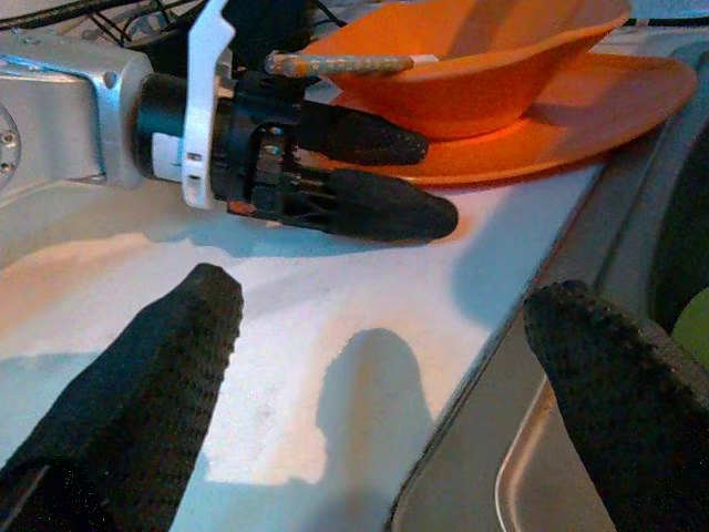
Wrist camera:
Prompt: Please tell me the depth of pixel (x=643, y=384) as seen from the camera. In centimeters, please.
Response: 6.7

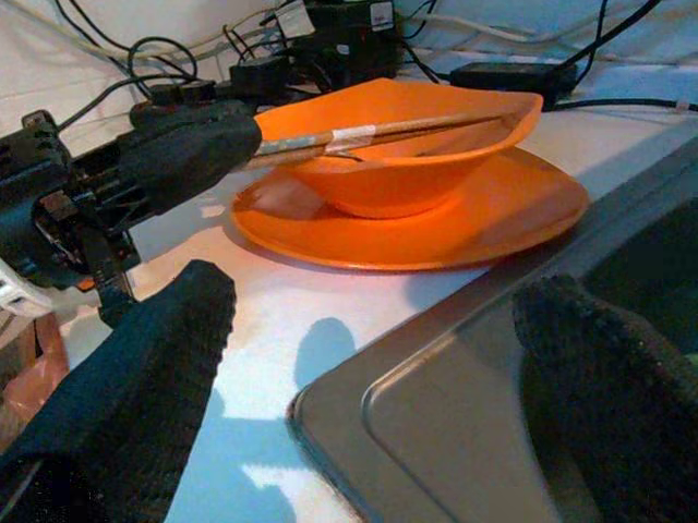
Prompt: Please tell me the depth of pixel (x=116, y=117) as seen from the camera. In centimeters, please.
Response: 63.7

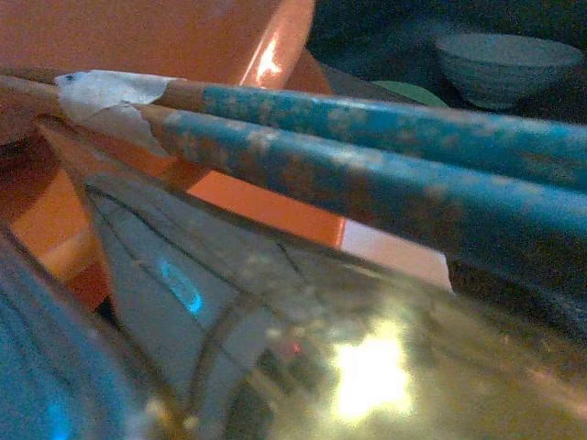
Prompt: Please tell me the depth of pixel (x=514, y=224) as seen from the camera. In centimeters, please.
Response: 4.0

